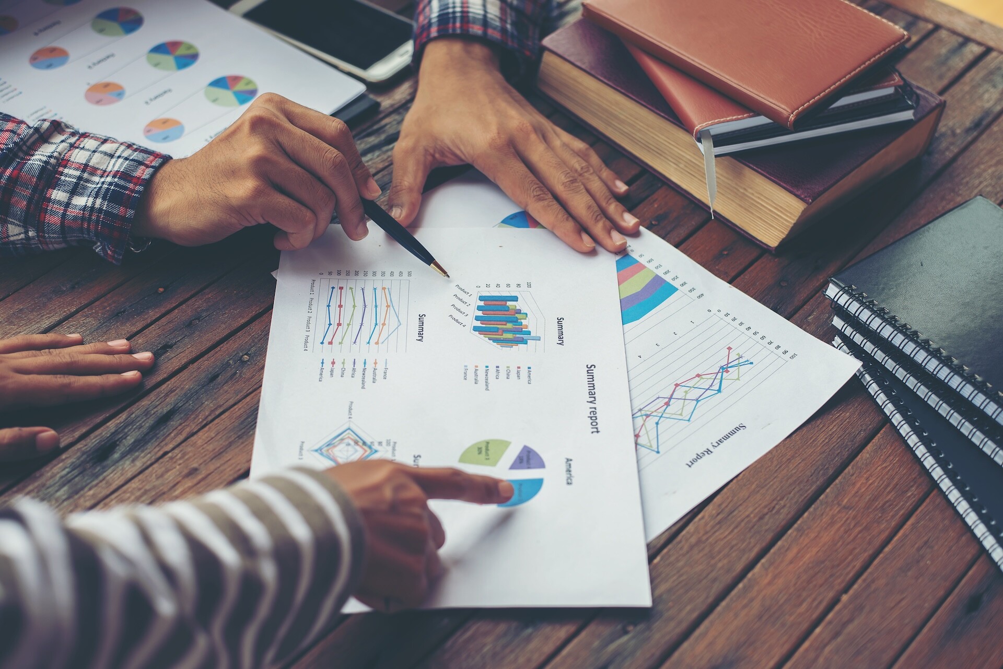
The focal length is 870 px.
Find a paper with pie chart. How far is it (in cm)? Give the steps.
Location: (685, 358)
Edge pixels: (465, 175), (781, 439)
Size in pixels = √((781 - 465)² + (439 - 175)²) = 412 px
True size ≈ 24.7 cm
Depth = focal length × true size / size in pixels = 870 × 24.7 / 412 = 52.2 cm
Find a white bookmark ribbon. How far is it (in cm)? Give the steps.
Location: (709, 168)
Edge pixels: (705, 130), (713, 216)
Size in pixels = √((713 - 705)² + (216 - 130)²) = 86 px
True size ≈ 5.5 cm
Depth = focal length × true size / size in pixels = 870 × 5.5 / 86 = 55.6 cm
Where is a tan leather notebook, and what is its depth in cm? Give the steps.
Location: (750, 122)
Edge pixels: (666, 101), (909, 108)
Size in pixels = √((909 - 666)² + (108 - 101)²) = 243 px
True size ≈ 15.4 cm
Depth = focal length × true size / size in pixels = 870 × 15.4 / 243 = 55.1 cm
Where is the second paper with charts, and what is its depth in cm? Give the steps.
Location: (471, 403)
Edge pixels: (303, 250), (649, 587)
Size in pixels = √((649 - 303)² + (587 - 250)²) = 483 px
True size ≈ 28.1 cm
Depth = focal length × true size / size in pixels = 870 × 28.1 / 483 = 50.6 cm
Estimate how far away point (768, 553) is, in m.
0.46
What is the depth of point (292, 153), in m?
0.54
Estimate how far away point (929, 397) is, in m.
0.49
